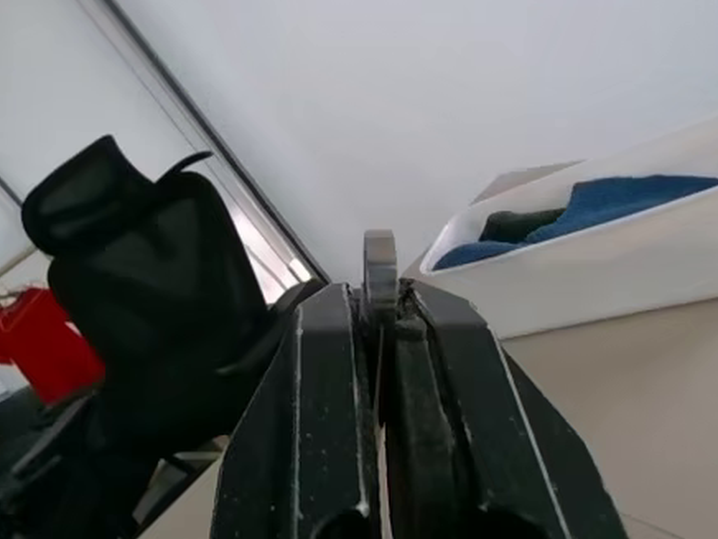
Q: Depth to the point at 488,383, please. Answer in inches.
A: Approximately 2.7 in
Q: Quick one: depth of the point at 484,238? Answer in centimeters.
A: Approximately 55.4 cm
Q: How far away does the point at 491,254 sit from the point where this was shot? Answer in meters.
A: Approximately 0.489 m
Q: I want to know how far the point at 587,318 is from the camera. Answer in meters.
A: Approximately 0.483 m
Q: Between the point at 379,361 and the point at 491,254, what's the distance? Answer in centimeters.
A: Approximately 42.1 cm
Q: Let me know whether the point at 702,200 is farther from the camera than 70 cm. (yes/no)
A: No
